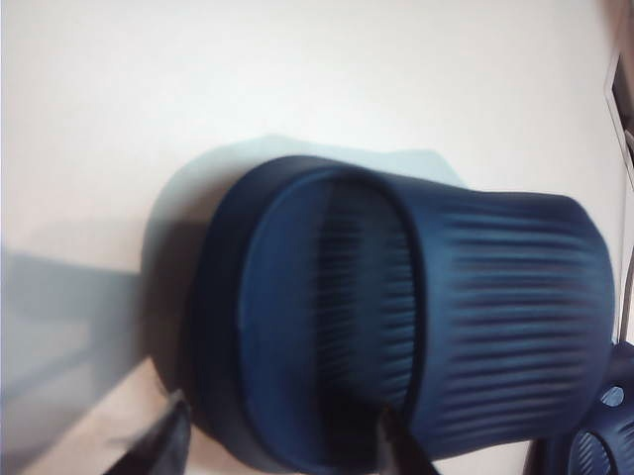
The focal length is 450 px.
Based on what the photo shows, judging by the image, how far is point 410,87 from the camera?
0.666 feet

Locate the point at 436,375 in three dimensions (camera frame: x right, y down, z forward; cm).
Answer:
(3.2, 4.0, 13.1)

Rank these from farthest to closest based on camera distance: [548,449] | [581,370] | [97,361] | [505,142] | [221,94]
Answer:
[548,449] → [505,142] → [581,370] → [221,94] → [97,361]

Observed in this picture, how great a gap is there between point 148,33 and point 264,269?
0.069 meters

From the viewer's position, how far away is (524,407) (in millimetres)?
154

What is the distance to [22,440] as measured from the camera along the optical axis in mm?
104

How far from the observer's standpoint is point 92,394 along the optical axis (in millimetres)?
114

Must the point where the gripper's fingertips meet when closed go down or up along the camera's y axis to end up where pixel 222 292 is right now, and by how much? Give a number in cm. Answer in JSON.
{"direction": "up", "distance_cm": 2.5}

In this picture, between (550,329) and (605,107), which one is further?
(605,107)

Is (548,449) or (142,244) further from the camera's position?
(548,449)

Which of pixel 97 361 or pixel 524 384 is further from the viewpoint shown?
pixel 524 384

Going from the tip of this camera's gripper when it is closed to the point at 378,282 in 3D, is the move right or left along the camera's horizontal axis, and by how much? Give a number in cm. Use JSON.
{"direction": "right", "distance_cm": 2.7}

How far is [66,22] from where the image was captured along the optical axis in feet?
0.343

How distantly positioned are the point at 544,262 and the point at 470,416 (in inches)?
2.19

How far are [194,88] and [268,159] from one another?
0.106 feet

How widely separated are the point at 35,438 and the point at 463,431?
12.1cm

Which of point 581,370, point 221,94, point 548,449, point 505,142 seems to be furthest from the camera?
point 548,449

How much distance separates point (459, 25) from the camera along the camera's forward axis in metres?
0.229

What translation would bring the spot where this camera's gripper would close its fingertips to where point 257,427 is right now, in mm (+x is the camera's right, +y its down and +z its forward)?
(-8, 11, 22)

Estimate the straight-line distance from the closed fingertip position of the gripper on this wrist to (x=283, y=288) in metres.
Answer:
0.039

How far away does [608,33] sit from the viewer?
1.378 feet

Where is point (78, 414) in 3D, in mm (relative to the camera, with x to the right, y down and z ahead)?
(-61, 44, 112)

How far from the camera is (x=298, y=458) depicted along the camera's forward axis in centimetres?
13.0

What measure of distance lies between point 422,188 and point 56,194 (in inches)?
3.88

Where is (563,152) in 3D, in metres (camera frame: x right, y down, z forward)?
(0.184, -0.067, 0.350)

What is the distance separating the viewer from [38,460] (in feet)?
0.348
